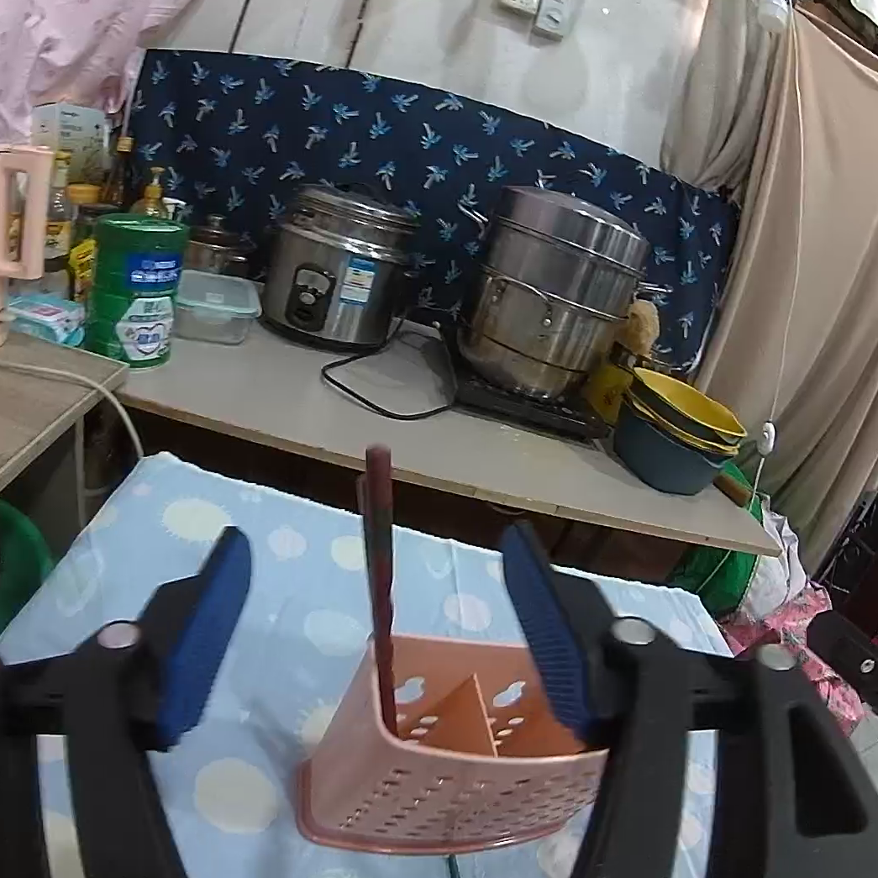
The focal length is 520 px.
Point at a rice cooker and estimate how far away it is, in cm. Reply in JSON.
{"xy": [335, 270], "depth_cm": 80.9}
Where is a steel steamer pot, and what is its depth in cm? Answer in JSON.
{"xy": [549, 288], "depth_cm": 73.6}
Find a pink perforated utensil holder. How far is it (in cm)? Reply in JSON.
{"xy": [456, 775], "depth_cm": 16.8}
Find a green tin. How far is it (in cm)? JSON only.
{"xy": [138, 295], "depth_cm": 58.2}
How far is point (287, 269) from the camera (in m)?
0.829
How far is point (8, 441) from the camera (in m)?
0.377
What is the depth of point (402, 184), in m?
1.023
